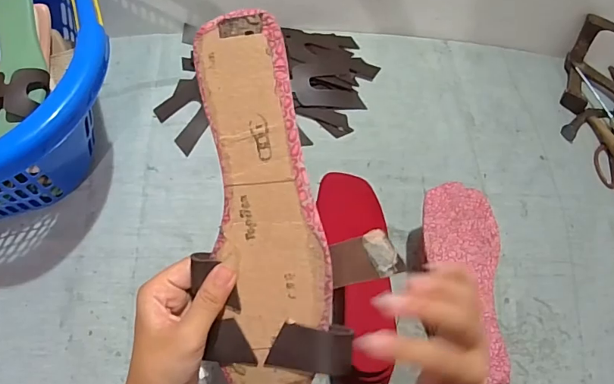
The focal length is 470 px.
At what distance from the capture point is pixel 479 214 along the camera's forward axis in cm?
55.0

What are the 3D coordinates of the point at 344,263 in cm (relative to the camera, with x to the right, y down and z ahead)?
(2.3, 4.4, 28.5)

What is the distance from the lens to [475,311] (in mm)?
249

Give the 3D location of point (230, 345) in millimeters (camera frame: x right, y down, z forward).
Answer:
(-48, 99, 286)

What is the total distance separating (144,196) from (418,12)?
0.543m

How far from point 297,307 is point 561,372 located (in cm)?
49.8

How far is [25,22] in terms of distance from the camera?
1.540 feet

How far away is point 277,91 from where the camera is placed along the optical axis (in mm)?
258

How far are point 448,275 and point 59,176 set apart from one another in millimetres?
480

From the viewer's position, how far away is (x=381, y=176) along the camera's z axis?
0.659 m

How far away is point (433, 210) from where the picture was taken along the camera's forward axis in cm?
54.2

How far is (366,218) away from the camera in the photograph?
552mm

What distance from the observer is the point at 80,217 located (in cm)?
56.9

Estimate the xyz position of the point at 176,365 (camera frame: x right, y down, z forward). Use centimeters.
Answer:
(-7.7, 10.4, 25.8)

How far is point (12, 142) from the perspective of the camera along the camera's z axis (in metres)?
0.377
